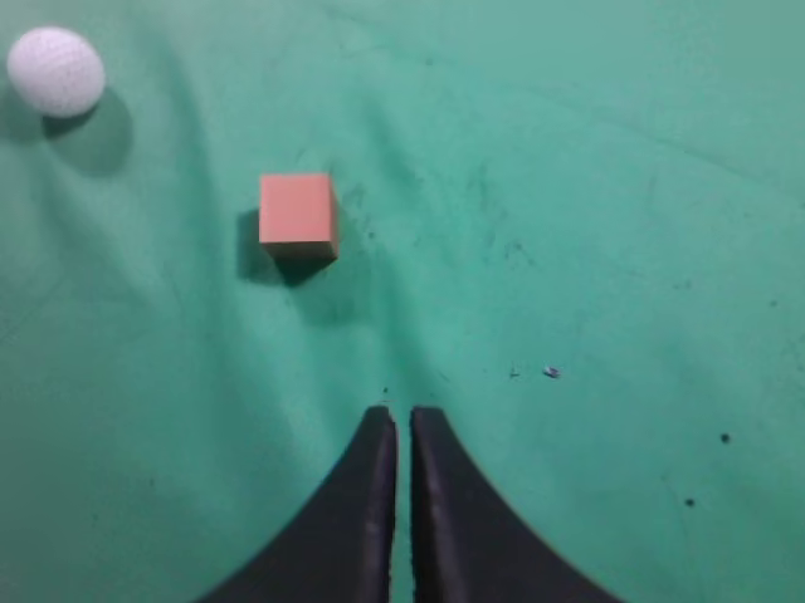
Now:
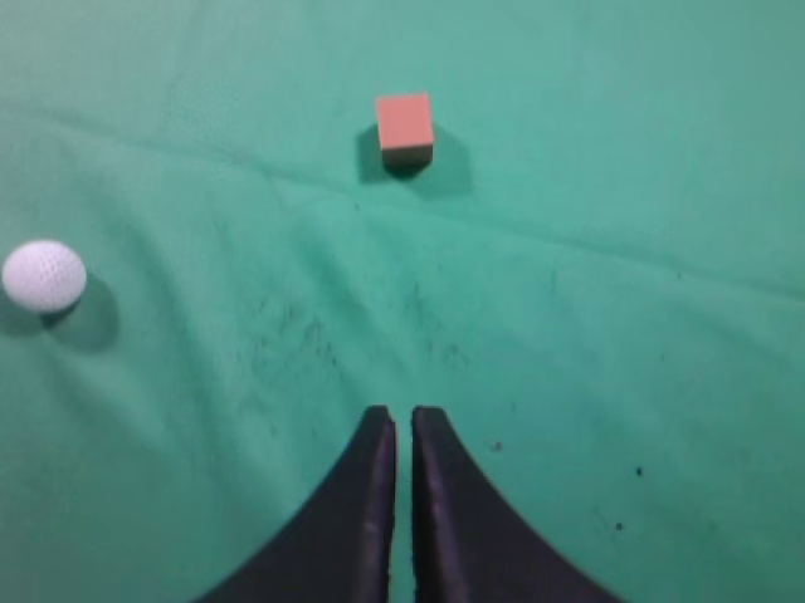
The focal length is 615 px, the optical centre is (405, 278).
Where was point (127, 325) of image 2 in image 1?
[139, 152]
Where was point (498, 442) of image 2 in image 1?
[555, 369]
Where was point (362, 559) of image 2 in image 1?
on the gripper
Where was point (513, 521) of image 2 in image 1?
on the gripper
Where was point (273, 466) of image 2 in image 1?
[279, 341]
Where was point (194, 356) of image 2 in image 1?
[209, 199]
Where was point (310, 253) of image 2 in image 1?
[365, 106]
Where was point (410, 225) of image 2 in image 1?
[490, 94]
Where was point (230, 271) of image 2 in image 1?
[269, 112]
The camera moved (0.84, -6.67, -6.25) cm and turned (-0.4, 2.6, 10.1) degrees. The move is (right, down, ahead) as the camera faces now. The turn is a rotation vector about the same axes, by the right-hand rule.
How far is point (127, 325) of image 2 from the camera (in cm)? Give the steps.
Match in image 1: (139, 152)
Lens distortion: small
Without the rotation = (139, 152) rotated by (0.4, -2.6, -10.1) degrees = (86, 197)
Shift in y = 197 − 325 = -128 px
Pixels from centre = 197 − 278 = -81 px
Depth = (focal length × move down − pixels from centre × move ahead) ÷ shift = (615 × (-6.67) − (-81) × (-6.25)) ÷ (-128) = (-4102.05 − 506.25) ÷ (-128) = -4608.3 ÷ (-128) = 36.0 cm
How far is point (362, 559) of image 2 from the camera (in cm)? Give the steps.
Match in image 1: it moves with the camera, so can't triangulate
Depth by eye ≈ 6.8 cm
